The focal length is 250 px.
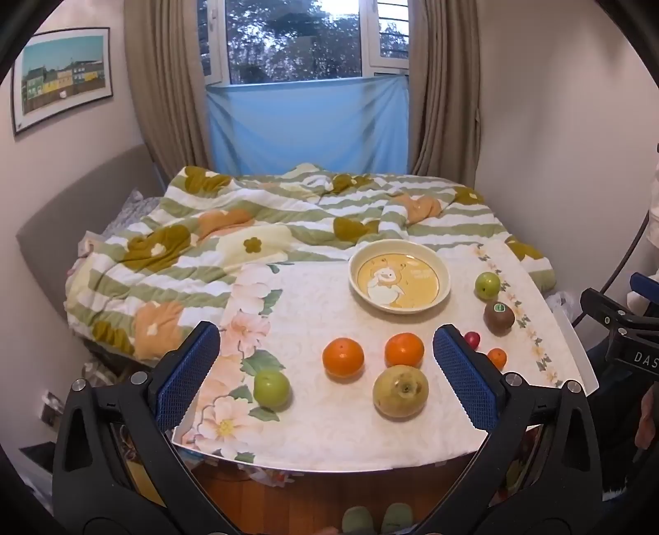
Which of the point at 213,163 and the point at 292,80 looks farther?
the point at 213,163

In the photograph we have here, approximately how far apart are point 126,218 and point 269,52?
1284mm

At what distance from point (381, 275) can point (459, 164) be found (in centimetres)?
137.6

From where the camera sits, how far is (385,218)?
0.935m

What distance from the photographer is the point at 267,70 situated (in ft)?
4.157

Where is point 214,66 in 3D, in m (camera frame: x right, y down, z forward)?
(-0.730, -1.195, 1.193)

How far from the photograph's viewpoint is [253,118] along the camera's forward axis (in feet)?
4.701

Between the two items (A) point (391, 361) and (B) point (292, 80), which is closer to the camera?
(A) point (391, 361)

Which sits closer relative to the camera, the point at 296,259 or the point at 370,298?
the point at 370,298

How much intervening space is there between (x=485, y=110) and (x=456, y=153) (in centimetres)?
36.9

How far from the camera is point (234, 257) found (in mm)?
847

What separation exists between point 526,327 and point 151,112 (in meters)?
1.999

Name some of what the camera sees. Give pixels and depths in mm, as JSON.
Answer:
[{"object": "striped flowered quilt", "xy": [231, 235], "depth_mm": 910}, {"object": "yellow pear", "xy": [400, 391], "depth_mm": 261}, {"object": "kiwi", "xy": [498, 316], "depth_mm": 351}]

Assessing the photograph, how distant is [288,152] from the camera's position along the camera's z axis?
1.576 metres

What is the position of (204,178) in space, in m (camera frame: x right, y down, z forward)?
(-0.598, -0.355, 1.089)

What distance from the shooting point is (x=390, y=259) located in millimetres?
533

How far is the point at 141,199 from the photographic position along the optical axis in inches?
46.11

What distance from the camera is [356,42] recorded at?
3.833 feet
